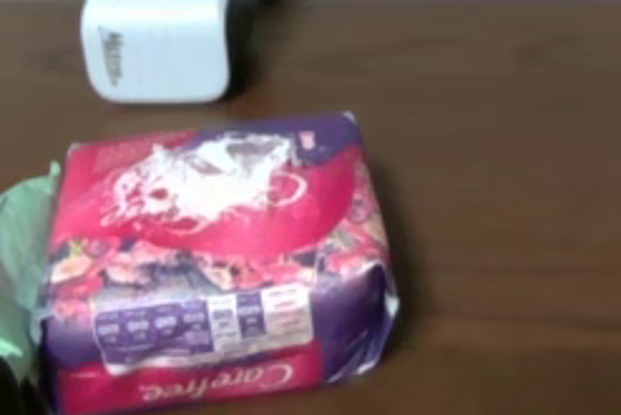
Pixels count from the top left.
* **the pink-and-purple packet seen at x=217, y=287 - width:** 12.0 cm
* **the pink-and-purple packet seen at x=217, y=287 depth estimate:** 28.1 cm
